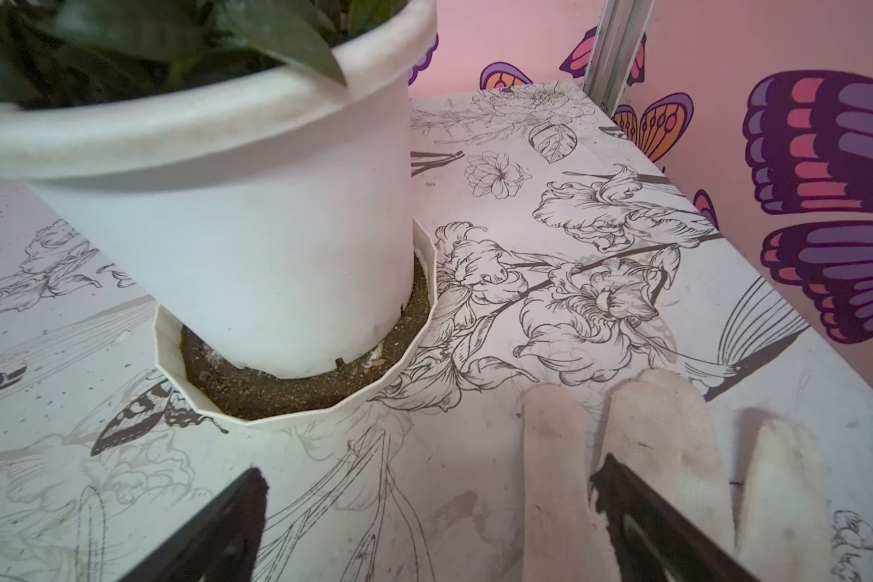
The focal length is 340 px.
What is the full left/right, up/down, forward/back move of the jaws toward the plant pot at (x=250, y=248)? Left: 5.7 centimetres; up: 5.0 centimetres; forward: 4.3 centimetres.
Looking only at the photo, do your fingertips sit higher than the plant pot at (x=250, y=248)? No.
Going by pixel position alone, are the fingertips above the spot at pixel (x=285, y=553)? Yes.
